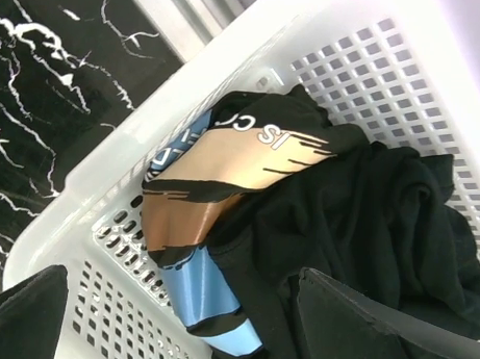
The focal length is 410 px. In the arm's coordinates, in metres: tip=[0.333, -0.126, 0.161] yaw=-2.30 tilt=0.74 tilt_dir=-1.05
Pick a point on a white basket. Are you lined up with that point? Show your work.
White basket: pixel (86, 196)
Where the gripper would land if lowered vertically: (125, 219)
Offset right in the image ≈ -0.030 m
Offset up in the image ≈ 0.029 m
Image right, in the arm's axes = (cos(yaw), sin(yaw)) = (cos(-2.30), sin(-2.30)) = (-0.666, -0.746)
Image up, in the arm's axes = (-sin(yaw), cos(yaw)) = (0.746, -0.666)
Move = offset right * image right + offset up * image up = -0.030 * (-0.666, -0.746) + 0.029 * (0.746, -0.666) = (0.042, 0.003) m
Target = tip + move = (0.333, -0.126) + (0.042, 0.003) = (0.375, -0.123) m
Distance to move = sqrt(0.042^2 + 0.003^2) = 0.042 m
Lined up (within 0.02 m)? 0.042 >= 0.02, so no
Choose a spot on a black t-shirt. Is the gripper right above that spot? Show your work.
Black t-shirt: pixel (368, 242)
Where the gripper would land if lowered vertically: (125, 219)
Offset right in the image ≈ 0.139 m
Offset up in the image ≈ -0.010 m
Image right, in the arm's axes = (cos(yaw), sin(yaw)) = (cos(-2.30), sin(-2.30)) = (-0.666, -0.746)
Image up, in the arm's axes = (-sin(yaw), cos(yaw)) = (0.746, -0.666)
Move = offset right * image right + offset up * image up = 0.139 * (-0.666, -0.746) + (-0.010) * (0.746, -0.666) = (-0.100, -0.097) m
Target = tip + move = (0.333, -0.126) + (-0.100, -0.097) = (0.233, -0.223) m
Distance to move = sqrt((-0.100)^2 + (-0.097)^2) = 0.139 m
Lined up (within 0.02 m)? 0.139 >= 0.02, so no
